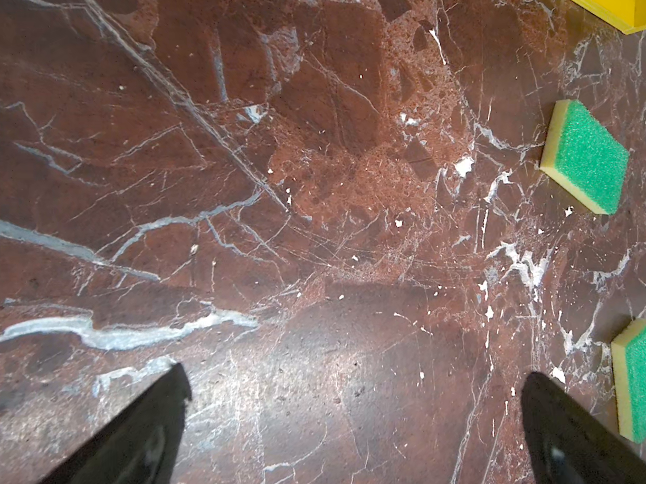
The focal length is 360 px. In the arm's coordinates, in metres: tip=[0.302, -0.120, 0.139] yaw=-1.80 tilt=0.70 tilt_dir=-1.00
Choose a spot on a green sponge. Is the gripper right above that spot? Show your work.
Green sponge: at (585, 158)
Spot straight below the gripper: (239, 286)
Gap right in the picture ≈ 0.322 m
Gap up in the picture ≈ 0.082 m
Picture right, in the arm's axes = (cos(yaw), sin(yaw)) = (cos(-1.80), sin(-1.80)) = (-0.227, -0.974)
Picture up, in the arm's axes = (-sin(yaw), cos(yaw)) = (0.974, -0.227)
Move = gap right · picture right + gap up · picture up = 0.322 · (-0.227, -0.974) + 0.082 · (0.974, -0.227) = (0.007, -0.332) m
Goal = tip + move = (0.302, -0.120) + (0.007, -0.332) = (0.309, -0.452) m
Distance to move = √(0.007² + (-0.332)²) = 0.332 m
Lined up (within 0.02 m)? 0.332 ≥ 0.02, so no
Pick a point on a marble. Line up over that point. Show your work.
Marble: at (201, 96)
Spot straight below the gripper: (239, 286)
Gap right in the picture ≈ -0.021 m
Gap up in the picture ≈ 0.100 m
Picture right, in the arm's axes = (cos(yaw), sin(yaw)) = (cos(-1.80), sin(-1.80)) = (-0.227, -0.974)
Picture up, in the arm's axes = (-sin(yaw), cos(yaw)) = (0.974, -0.227)
Move = gap right · picture right + gap up · picture up = -0.021 · (-0.227, -0.974) + 0.100 · (0.974, -0.227) = (0.102, -0.002) m
Goal = tip + move = (0.302, -0.120) + (0.102, -0.002) = (0.404, -0.122) m
Distance to move = √(0.102² + (-0.002)²) = 0.102 m
Lined up before moving (within 0.02 m)? 0.102 ≥ 0.02, so no
